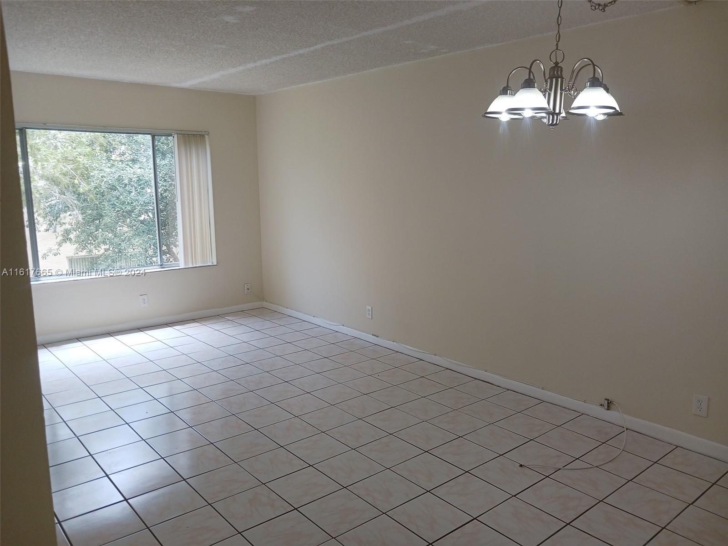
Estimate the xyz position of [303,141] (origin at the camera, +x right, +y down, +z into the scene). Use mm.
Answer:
(-637, -1377, 5555)

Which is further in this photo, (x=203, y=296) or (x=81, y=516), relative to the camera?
(x=203, y=296)

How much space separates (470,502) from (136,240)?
444 centimetres

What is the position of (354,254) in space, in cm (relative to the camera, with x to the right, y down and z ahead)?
(-9, -18, 509)

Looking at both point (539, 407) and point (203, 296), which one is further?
point (203, 296)

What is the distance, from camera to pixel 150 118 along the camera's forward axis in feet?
17.8

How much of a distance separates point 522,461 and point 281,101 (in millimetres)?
4453

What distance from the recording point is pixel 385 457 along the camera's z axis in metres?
2.94

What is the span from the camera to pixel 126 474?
2.79 metres

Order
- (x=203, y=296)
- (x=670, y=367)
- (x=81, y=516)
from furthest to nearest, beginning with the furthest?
(x=203, y=296), (x=670, y=367), (x=81, y=516)

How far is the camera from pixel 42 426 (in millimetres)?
1644

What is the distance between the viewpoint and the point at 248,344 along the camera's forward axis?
5.04 meters

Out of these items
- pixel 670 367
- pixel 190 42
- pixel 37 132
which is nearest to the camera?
pixel 670 367

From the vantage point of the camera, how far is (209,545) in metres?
2.23

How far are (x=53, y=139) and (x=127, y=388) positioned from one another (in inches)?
102

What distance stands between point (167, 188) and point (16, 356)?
4.50 metres

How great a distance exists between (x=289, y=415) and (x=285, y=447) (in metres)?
0.43

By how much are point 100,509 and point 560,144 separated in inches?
129

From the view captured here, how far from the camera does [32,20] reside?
3.12m

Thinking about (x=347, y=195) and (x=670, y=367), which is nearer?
(x=670, y=367)

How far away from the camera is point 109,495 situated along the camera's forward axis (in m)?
2.60

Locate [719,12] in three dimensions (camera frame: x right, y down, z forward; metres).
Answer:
(1.81, -1.33, 2.70)

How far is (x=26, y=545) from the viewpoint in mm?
1569
